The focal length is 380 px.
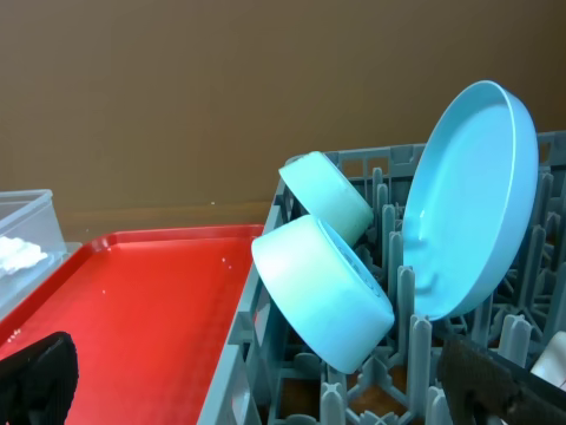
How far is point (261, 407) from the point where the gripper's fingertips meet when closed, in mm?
204

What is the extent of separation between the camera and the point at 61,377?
3.33 inches

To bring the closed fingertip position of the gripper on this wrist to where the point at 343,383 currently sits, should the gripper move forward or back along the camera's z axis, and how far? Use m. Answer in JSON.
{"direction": "forward", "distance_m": 0.173}

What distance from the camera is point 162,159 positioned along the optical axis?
0.654 meters

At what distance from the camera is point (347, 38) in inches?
21.33

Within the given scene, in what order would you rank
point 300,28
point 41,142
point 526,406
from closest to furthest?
point 526,406
point 300,28
point 41,142

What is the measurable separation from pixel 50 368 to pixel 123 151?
637mm

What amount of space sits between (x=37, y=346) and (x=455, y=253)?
12.59 inches

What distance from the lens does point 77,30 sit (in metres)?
0.576

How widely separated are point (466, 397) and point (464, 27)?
21.99 inches

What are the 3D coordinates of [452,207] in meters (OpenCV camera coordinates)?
(0.151, -0.005, 0.353)

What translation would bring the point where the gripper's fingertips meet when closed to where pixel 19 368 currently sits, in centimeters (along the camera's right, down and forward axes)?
(-4.4, -0.5, -2.5)

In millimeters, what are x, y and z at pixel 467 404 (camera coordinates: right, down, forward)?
(40, 42, 86)

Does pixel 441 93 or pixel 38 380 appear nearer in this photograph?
pixel 38 380

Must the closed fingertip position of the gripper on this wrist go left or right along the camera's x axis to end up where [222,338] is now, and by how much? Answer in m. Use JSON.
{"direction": "left", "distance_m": 0.052}

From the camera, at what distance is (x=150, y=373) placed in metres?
0.334

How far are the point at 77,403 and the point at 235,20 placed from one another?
0.509 m

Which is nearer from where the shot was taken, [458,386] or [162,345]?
[458,386]

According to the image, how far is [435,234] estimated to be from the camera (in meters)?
0.371

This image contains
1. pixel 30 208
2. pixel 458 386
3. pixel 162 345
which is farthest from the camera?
pixel 30 208

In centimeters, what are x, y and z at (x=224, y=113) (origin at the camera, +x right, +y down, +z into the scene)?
(-9.4, -15.8, 60.7)

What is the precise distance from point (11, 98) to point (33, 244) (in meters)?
0.321

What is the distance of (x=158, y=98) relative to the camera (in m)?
0.608

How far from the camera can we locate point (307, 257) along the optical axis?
244mm

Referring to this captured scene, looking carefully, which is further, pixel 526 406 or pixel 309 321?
pixel 309 321

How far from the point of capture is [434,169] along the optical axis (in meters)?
0.381

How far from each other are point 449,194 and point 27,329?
465mm
